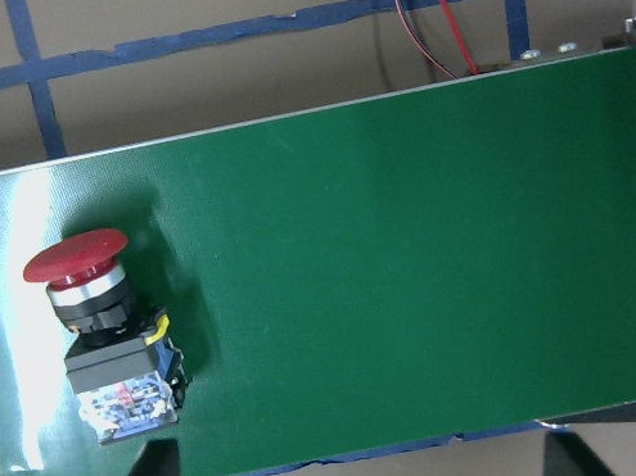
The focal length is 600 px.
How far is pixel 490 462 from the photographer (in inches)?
13.81

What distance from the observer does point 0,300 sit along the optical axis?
0.247 m

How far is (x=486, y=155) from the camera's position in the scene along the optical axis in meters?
0.238

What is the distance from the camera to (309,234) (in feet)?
0.799

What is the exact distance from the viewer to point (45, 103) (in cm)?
29.4

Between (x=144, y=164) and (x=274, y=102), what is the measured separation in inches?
3.41

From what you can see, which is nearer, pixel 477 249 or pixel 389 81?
pixel 477 249

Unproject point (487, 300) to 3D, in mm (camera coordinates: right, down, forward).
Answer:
(71, 26, 251)

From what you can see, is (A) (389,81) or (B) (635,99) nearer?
(B) (635,99)

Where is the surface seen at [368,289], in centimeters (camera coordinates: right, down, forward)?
(2.1, 2.1, 24.9)

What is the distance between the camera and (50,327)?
0.821 feet

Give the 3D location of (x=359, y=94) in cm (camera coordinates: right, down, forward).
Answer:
(2.0, -7.2, 29.7)

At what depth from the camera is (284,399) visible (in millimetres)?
259

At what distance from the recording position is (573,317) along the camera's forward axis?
0.831 feet

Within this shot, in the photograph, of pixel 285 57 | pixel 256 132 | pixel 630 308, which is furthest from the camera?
pixel 285 57

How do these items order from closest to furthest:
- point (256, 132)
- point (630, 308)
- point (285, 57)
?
point (256, 132), point (630, 308), point (285, 57)

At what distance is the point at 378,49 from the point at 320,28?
0.098ft

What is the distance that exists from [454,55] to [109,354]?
20.9cm

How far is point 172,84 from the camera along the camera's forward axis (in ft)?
0.963

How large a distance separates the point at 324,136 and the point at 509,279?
0.319 ft

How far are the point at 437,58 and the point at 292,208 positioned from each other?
4.57 inches

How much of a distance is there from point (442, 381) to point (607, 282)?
3.15 inches

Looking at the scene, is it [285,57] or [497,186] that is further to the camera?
[285,57]
